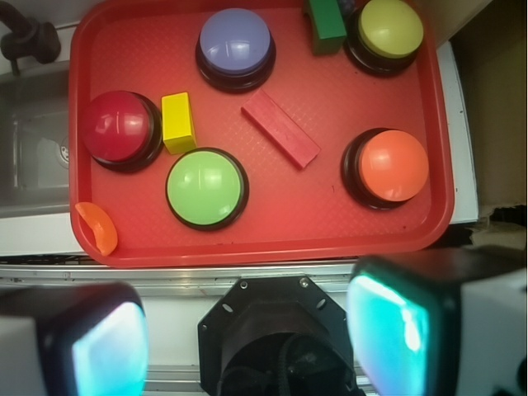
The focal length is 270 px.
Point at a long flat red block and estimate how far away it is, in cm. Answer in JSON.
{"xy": [280, 127], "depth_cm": 27.7}
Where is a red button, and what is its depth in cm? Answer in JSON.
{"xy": [118, 125], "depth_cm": 26.0}
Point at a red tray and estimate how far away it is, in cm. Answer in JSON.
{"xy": [330, 214], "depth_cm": 29.1}
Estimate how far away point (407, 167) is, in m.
0.260
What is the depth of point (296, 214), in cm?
29.1
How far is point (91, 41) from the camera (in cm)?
29.7
